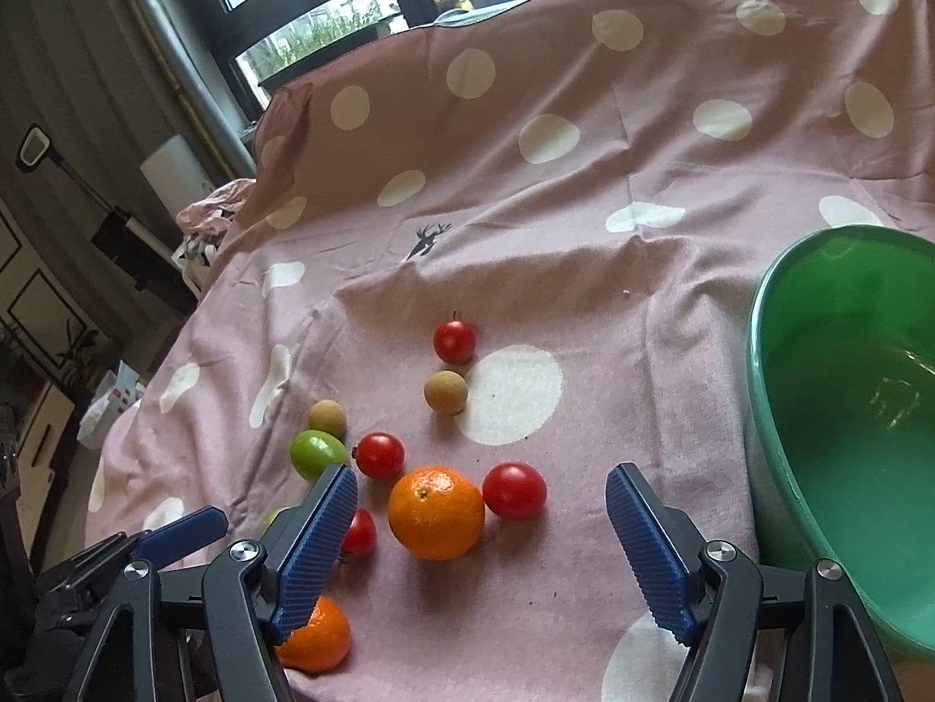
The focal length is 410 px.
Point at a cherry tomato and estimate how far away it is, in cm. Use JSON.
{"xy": [515, 491], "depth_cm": 18.1}
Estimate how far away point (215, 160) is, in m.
0.916
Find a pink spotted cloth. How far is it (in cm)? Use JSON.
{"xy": [619, 150], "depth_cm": 34.8}
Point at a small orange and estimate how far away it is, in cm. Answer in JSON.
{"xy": [315, 648], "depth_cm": 14.5}
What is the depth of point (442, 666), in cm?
15.1
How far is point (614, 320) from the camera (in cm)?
24.5
